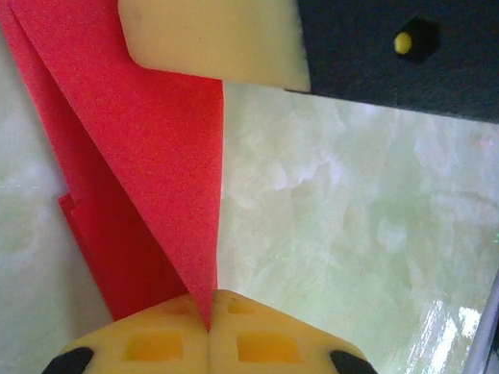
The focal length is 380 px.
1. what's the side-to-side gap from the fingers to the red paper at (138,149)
Around 1.5 centimeters left.
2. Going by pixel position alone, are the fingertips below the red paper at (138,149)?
Yes.
